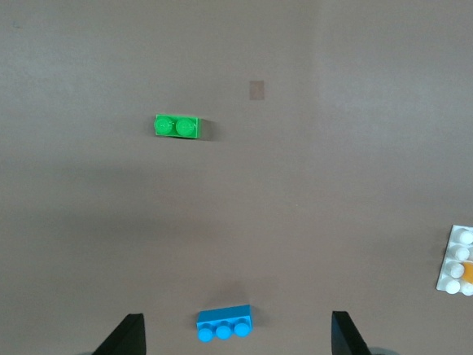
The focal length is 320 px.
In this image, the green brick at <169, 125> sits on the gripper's left.
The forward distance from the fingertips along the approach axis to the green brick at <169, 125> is 31.3 centimetres.
